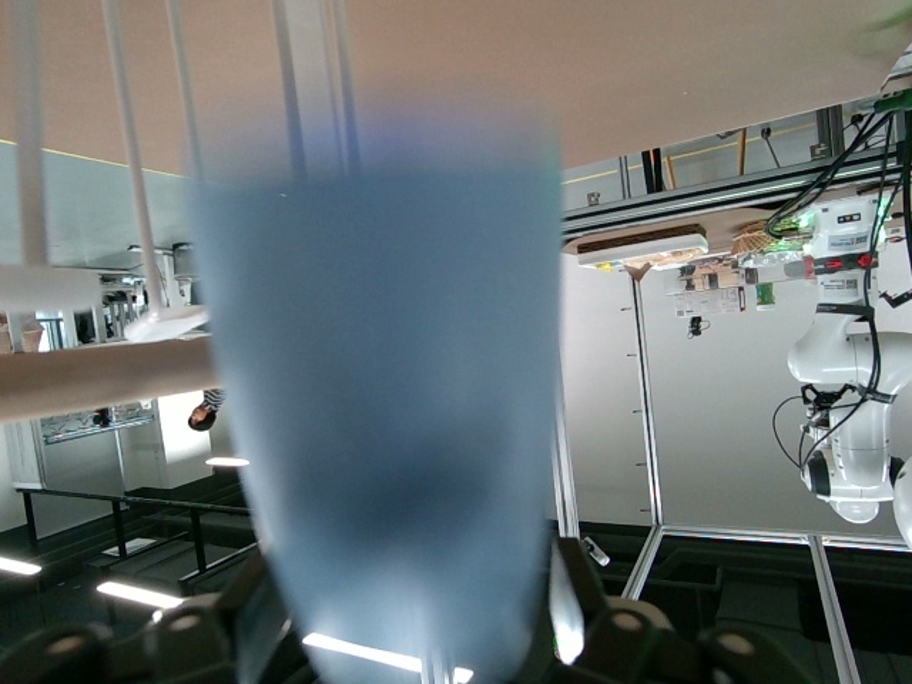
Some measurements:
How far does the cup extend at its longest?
around 10 centimeters
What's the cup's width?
around 7 centimeters
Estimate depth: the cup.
around 11 centimeters
